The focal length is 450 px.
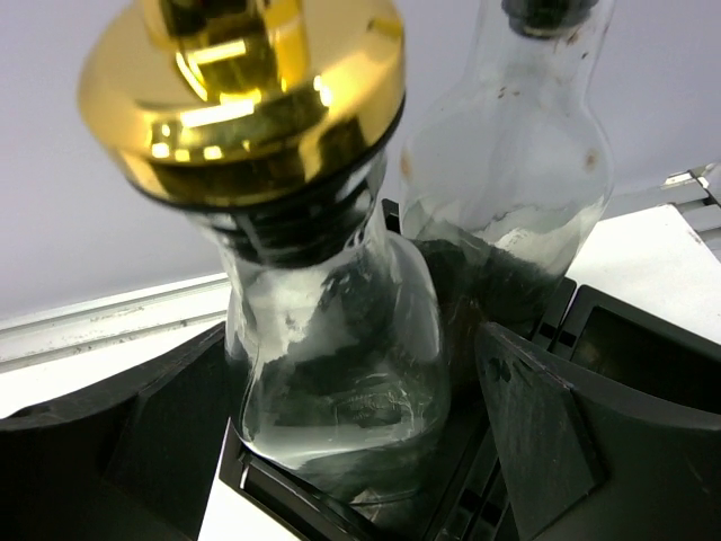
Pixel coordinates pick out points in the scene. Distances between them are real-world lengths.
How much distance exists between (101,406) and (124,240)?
0.244 m

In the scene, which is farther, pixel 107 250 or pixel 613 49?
pixel 107 250

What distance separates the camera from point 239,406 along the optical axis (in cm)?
10.1

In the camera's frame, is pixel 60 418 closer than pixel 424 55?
Yes

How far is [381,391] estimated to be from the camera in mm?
100

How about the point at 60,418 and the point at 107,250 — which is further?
the point at 107,250

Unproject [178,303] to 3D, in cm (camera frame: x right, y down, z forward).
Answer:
(-13.7, 2.7, 34.1)

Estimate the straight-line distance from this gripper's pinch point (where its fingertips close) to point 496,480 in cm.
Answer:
9.7

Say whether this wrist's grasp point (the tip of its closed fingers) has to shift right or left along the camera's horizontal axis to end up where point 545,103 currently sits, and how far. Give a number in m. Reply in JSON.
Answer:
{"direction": "right", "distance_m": 0.045}

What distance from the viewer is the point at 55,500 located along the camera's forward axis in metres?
0.062

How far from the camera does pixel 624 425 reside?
6.3 centimetres

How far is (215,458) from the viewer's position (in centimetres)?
12.4

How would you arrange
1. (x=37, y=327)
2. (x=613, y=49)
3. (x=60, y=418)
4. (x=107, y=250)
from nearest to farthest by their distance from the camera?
(x=60, y=418), (x=613, y=49), (x=107, y=250), (x=37, y=327)

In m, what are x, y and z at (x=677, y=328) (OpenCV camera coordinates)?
(0.157, 0.029, 0.215)

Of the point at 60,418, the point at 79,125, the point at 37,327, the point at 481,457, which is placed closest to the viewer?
the point at 60,418

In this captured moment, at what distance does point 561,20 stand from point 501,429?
99mm

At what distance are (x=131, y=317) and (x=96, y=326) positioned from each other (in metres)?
0.027

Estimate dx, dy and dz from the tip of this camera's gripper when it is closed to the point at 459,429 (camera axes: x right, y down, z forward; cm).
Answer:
(5.2, 6.1, 7.6)

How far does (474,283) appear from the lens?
152 millimetres

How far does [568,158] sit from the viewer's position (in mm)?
117

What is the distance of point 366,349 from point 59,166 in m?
0.222

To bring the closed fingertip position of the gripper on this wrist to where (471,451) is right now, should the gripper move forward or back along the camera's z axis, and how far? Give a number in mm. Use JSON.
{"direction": "forward", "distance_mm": 52}

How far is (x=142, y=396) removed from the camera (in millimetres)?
85

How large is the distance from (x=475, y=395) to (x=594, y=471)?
16.0cm

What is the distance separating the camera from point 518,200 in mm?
122

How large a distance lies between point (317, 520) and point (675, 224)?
13.09 inches

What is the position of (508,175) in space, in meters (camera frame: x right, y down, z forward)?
(0.040, -0.025, 0.118)
